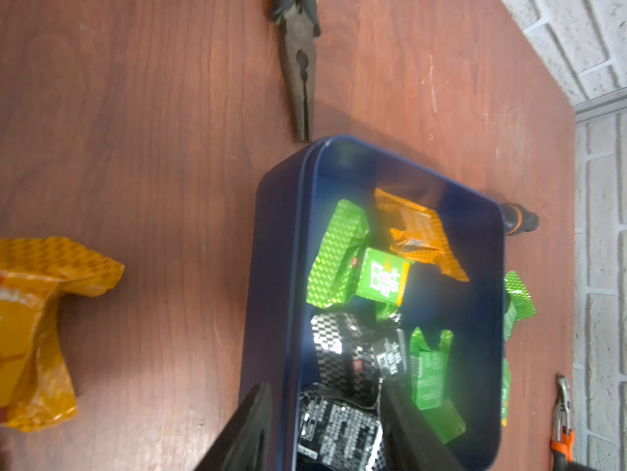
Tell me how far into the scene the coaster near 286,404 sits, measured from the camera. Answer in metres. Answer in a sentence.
No coaster in view, so I can't say.
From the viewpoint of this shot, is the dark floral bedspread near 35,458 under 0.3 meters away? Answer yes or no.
This photo doesn't show any dark floral bedspread.
